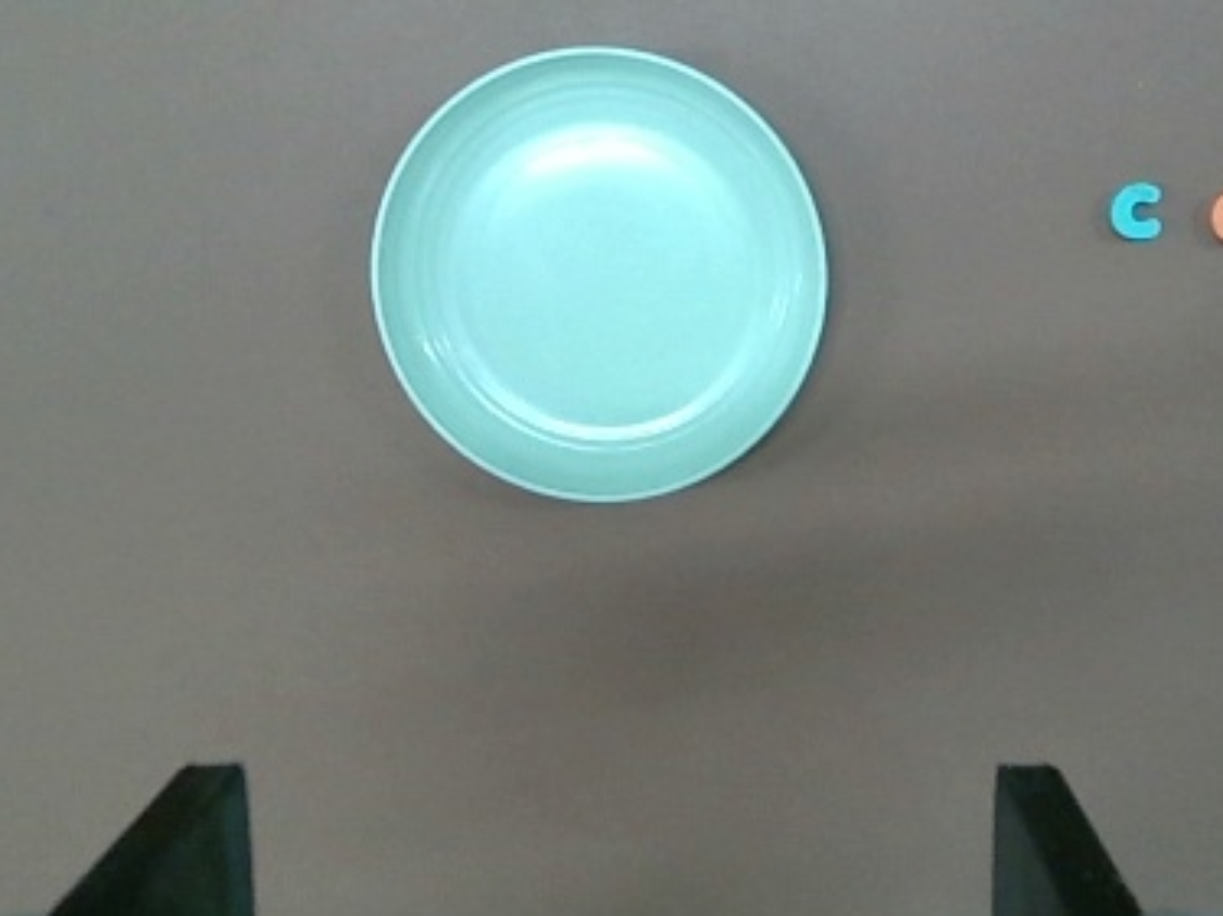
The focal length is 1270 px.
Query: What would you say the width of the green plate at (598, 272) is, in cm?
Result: Probably around 19.8 centimetres.
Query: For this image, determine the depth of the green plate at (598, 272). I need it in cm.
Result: Somewhere near 56.2 centimetres.
